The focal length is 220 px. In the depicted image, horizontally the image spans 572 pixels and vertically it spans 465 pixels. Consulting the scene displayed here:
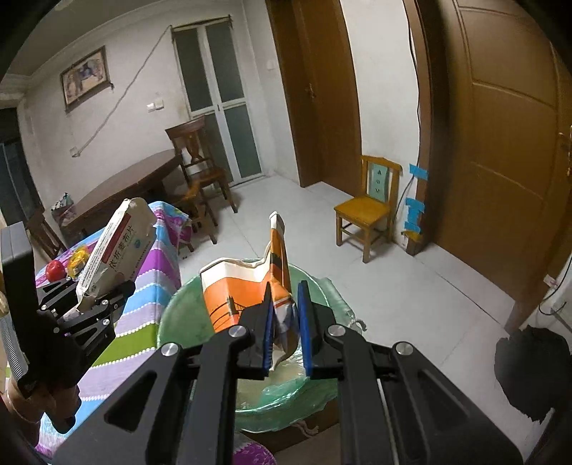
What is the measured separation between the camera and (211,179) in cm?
175.1

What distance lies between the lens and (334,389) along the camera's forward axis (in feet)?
0.646

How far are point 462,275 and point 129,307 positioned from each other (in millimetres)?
1432

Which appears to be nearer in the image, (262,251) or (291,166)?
(262,251)

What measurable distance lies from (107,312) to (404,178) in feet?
4.033

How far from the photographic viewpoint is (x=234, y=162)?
7.709 ft

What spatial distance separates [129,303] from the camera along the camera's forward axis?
0.294m

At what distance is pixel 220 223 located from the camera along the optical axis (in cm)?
185.7

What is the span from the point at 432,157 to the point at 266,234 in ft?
3.946

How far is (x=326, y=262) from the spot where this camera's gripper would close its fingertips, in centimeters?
116.8

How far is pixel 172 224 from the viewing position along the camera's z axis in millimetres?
603

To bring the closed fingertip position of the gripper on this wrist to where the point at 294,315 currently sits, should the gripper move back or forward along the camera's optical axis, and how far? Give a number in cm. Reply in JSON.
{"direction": "back", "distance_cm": 2.0}

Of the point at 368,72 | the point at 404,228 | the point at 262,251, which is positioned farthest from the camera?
the point at 262,251

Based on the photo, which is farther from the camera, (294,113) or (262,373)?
(294,113)

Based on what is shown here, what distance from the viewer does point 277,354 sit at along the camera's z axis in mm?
102

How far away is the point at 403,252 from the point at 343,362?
1322mm

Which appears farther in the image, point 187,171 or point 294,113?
point 187,171

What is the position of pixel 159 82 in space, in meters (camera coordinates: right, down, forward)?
(-1.261, -1.512, 1.474)

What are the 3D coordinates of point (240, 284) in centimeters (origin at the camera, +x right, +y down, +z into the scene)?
(-2.9, 2.9, 13.0)

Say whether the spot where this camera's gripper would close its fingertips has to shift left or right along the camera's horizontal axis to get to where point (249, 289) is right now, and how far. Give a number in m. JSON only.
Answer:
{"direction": "left", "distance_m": 0.024}

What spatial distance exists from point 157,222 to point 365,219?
949 millimetres

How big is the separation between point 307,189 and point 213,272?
2009mm

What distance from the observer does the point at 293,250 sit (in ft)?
4.646

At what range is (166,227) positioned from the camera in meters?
0.527

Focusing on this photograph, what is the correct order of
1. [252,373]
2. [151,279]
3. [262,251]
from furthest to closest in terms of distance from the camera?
[262,251] > [151,279] > [252,373]

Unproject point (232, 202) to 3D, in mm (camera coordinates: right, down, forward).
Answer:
(-508, -313, 1934)

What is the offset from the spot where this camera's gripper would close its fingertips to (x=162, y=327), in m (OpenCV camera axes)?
(-0.176, 0.089, 0.123)
